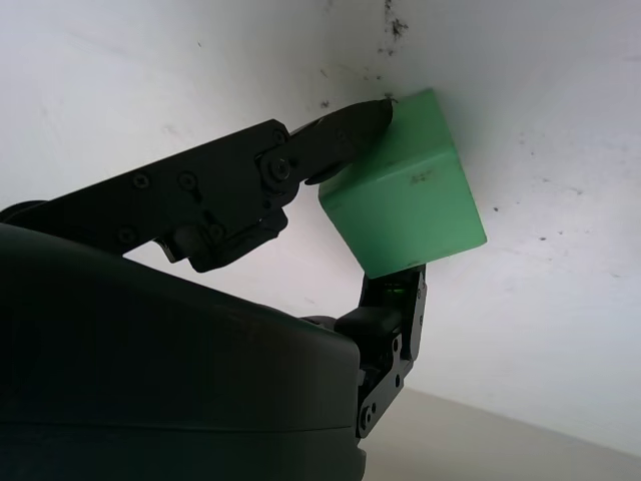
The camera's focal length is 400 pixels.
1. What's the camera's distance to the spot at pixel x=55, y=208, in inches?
2.6 in
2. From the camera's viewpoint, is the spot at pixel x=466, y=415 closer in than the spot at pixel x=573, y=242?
no
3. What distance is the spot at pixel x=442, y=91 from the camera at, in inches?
6.2 in
